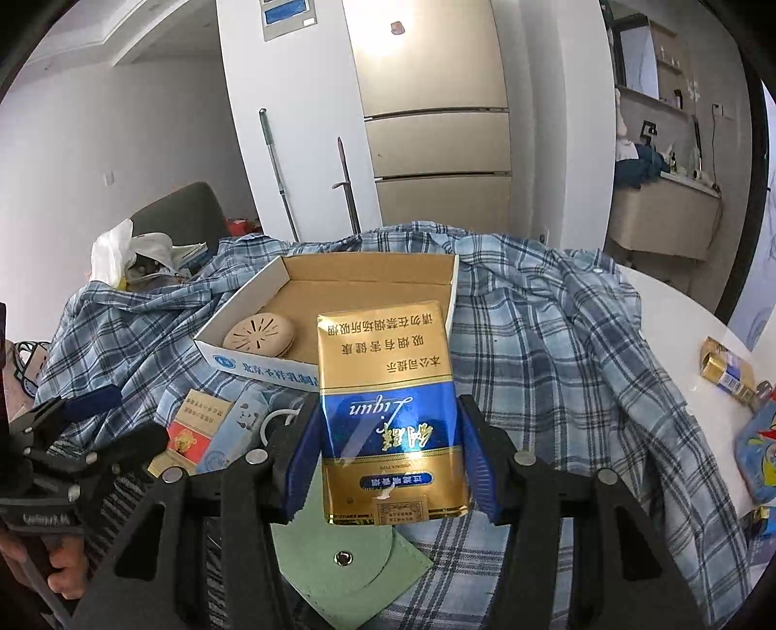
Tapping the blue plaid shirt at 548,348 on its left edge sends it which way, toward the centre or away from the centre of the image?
away from the centre

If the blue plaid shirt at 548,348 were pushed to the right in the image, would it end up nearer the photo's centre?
no

